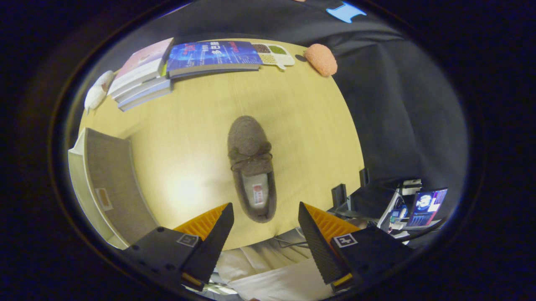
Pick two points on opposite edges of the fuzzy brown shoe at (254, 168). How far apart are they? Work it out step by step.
Real span ≈ 6.9 cm
Endpoints: (232, 171), (272, 167)
Span in pixels = sqrt((272 - 232)^2 + (171 - 167)^2) = 40 px
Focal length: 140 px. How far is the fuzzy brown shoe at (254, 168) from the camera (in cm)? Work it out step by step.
Distance = focal length * real span / span in pixels = 140 * 6.9 / 40 = 24.1 cm
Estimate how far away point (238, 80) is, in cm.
31.9
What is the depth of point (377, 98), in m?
0.667
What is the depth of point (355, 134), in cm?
48.4
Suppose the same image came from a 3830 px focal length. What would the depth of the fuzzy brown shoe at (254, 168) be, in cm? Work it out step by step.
Distance = focal length * real span / span in pixels = 3830 * 6.9 / 40 = 660.7 cm
